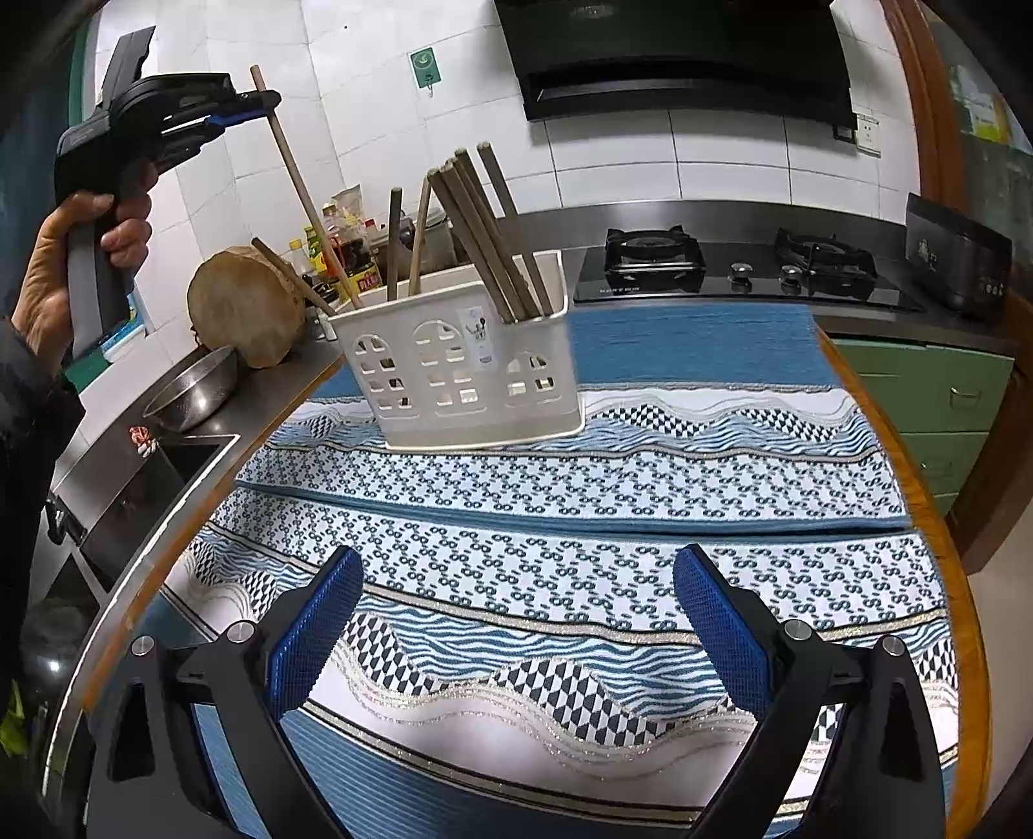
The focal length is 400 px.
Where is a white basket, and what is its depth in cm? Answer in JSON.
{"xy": [439, 386], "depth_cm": 31.7}
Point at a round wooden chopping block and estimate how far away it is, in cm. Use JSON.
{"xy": [242, 304], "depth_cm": 68.9}
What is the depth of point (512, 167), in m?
0.903
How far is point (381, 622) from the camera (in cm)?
23.2
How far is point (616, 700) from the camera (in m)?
0.166
